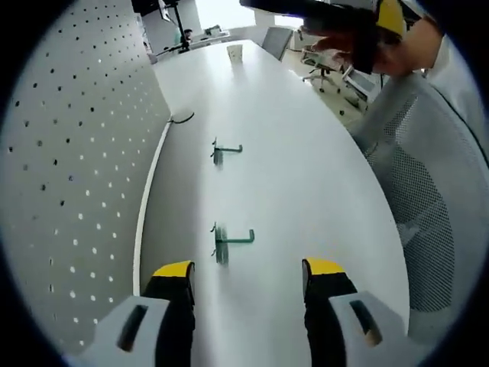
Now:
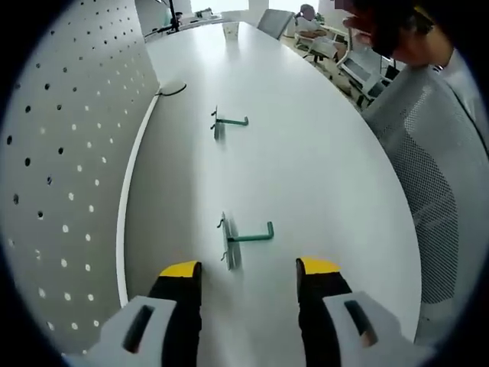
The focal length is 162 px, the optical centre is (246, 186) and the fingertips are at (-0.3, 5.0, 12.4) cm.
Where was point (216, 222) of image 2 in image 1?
[210, 228]
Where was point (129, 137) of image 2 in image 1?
[146, 160]
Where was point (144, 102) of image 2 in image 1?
[158, 128]
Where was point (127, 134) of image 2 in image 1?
[145, 158]
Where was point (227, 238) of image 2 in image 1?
[216, 240]
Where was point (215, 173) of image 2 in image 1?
[213, 192]
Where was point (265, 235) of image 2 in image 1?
[247, 239]
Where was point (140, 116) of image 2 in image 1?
[155, 143]
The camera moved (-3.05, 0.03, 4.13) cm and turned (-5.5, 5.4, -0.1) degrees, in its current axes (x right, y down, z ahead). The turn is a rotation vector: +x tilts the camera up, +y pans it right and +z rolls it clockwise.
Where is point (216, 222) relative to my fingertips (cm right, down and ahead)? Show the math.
Same point in image 1: (210, 228)
Lens distortion: too large to triangulate
Estimated depth ~ 13.8 cm
Right of the camera ~ -2.7 cm
Down from the camera ~ 3.2 cm
Offset = (right, down, depth) - fingertips = (-2.7, 3.2, 13.8) - (-0.3, 5.0, 12.4) = (-2.4, -1.8, 1.4) cm
Between the fingers? no
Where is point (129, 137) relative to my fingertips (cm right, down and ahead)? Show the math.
Same point in image 1: (146, 160)
Lens distortion: too large to triangulate
Estimated depth ~ 16.3 cm
Right of the camera ~ -15.3 cm
Down from the camera ~ -6.5 cm
Offset = (right, down, depth) - fingertips = (-15.3, -6.5, 16.3) - (-0.3, 5.0, 12.4) = (-15.0, -11.5, 3.9) cm
Between the fingers? no
